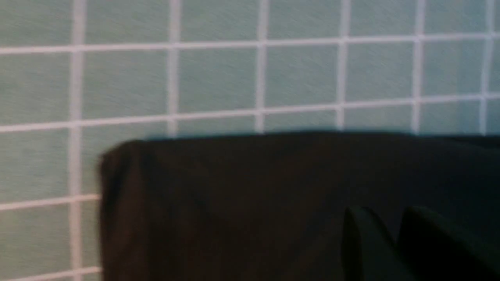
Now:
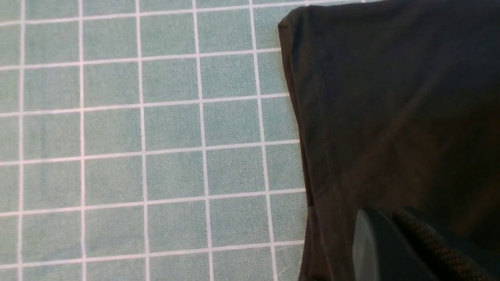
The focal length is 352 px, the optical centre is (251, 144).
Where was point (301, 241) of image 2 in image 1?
out of view
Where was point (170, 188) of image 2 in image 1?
out of view
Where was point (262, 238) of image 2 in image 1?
out of view
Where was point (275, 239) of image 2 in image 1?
out of view
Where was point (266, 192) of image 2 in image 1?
out of view
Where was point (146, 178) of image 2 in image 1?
out of view
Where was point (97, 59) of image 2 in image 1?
out of view
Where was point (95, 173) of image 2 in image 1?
out of view
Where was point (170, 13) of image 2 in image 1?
[50, 128]
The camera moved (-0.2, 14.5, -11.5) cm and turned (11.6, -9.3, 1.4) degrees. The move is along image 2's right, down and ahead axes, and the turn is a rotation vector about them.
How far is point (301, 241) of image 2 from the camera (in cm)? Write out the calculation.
Match in image 1: out of view, so can't triangulate
Depth ≈ 27.9 cm
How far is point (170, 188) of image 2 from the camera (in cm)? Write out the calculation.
Match in image 1: out of view, so can't triangulate
Depth ≈ 28.4 cm
